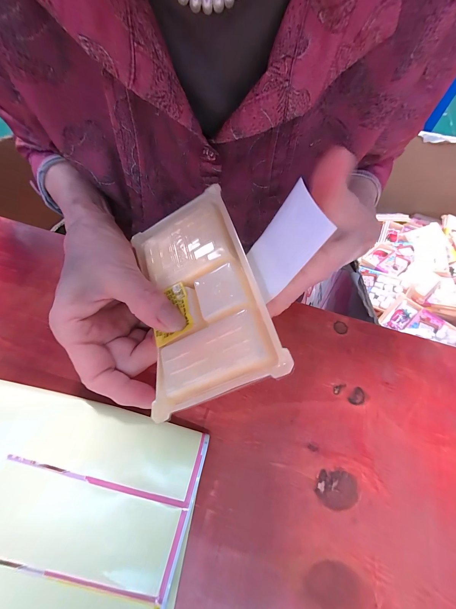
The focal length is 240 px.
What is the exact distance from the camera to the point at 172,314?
0.476ft

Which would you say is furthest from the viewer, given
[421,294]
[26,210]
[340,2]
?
[26,210]

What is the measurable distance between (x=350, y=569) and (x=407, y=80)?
0.995 ft

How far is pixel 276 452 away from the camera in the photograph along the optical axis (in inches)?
6.38

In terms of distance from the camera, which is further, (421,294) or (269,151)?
(421,294)

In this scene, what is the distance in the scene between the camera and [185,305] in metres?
0.153

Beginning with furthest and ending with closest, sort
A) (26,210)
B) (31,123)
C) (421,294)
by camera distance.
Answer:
(26,210) → (421,294) → (31,123)

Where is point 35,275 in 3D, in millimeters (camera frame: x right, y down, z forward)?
(-181, -27, 227)

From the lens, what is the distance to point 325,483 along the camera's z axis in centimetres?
15.4

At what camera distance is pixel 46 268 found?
230 millimetres

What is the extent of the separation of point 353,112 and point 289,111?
2.54 inches

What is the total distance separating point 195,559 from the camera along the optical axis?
0.135m

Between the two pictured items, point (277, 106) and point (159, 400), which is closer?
point (159, 400)

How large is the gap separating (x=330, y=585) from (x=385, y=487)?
61 mm

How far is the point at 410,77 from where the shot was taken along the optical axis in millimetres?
161

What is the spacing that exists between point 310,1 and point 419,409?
0.863 ft

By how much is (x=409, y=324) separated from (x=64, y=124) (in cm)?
52.6

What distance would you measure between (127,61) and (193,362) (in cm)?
17.3

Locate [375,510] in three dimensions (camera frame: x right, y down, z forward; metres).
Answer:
(0.090, 0.125, 0.148)

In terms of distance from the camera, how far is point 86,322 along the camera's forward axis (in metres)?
0.146

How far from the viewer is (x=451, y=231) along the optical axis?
55.3cm

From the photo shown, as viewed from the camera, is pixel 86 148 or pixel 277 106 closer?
pixel 277 106

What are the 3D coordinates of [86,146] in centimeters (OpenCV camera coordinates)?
(-11.8, -13.3, 20.3)
